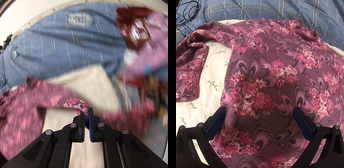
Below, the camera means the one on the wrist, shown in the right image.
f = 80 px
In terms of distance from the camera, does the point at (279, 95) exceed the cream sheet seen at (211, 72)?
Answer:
No
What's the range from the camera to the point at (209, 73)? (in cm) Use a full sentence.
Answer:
From where the picture was taken, the point at (209, 73) is about 12.8 centimetres away.
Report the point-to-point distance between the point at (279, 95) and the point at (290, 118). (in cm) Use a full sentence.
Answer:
As the crow flies, the point at (279, 95) to the point at (290, 118) is 3.6 centimetres.
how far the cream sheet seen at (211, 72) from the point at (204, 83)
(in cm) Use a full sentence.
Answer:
From the cream sheet seen at (211, 72) to the point at (204, 83) it is 2.5 centimetres.
